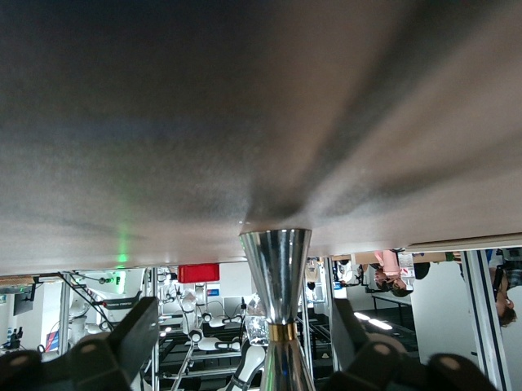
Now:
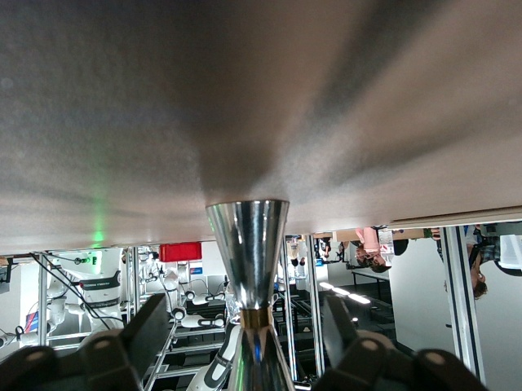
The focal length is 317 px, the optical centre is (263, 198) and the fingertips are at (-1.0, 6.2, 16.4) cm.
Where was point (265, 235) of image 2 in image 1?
[291, 260]
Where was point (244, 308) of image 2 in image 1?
[273, 323]
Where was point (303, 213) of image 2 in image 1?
[323, 239]
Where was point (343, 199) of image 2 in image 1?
[360, 225]
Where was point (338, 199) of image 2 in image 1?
[354, 226]
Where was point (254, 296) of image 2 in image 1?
[282, 312]
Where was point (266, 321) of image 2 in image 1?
[291, 336]
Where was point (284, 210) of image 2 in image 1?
[307, 237]
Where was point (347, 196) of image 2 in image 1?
[362, 223]
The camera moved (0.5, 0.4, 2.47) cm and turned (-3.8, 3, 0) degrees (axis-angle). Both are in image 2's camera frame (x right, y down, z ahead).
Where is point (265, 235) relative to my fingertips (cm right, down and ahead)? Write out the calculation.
Same point in image 1: (291, 260)
Lens distortion: small
With the camera's turn undone = (291, 260) rotated by (3.8, -3, 0) degrees = (274, 238)
Parallax in x = 274 - 265 = 9 px, too small to triangulate
Depth ≈ 14.5 cm
Right of the camera = (x - centre x) × depth / focal length = (265 - 263) × 14.5 / 317 = 0.1 cm
Down from the camera = (y - centre y) × depth / focal length = (235 - 198) × 14.5 / 317 = 1.7 cm
From the fingertips = (right, down, depth) - fingertips = (0.1, 1.7, 14.5) - (-1.0, 6.2, 16.4) = (1.1, -4.5, -1.9) cm
If I closed now, would that point be between the fingertips? no
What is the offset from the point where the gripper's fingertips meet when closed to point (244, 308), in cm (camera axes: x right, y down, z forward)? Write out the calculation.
Same point in image 1: (273, 323)
Lens distortion: small, but the point shifts too little to triangulate reliably
Depth ≈ 14.7 cm
Right of the camera = (x - centre x) × depth / focal length = (244 - 263) × 14.7 / 317 = -0.9 cm
Down from the camera = (y - centre y) × depth / focal length = (308 - 198) × 14.7 / 317 = 5.1 cm
From the fingertips = (right, down, depth) - fingertips = (-0.9, 5.1, 14.7) - (-1.0, 6.2, 16.4) = (0.1, -1.1, -1.7) cm
If I closed now, would that point be between the fingertips? maybe
